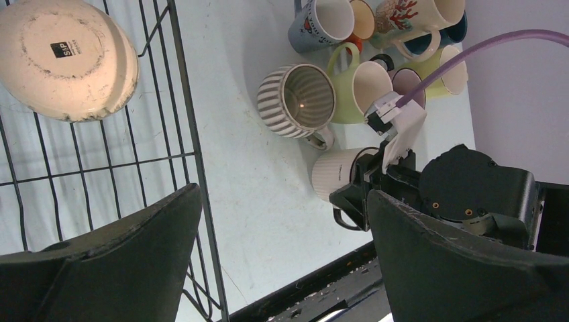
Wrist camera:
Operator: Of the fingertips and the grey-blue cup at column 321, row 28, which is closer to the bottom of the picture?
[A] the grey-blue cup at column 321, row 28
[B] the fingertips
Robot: B
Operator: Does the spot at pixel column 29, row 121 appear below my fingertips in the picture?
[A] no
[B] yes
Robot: A
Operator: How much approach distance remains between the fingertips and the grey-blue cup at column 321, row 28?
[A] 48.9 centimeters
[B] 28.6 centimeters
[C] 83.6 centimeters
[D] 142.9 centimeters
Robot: B
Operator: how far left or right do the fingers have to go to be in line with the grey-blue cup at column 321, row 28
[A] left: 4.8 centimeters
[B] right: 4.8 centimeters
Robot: B
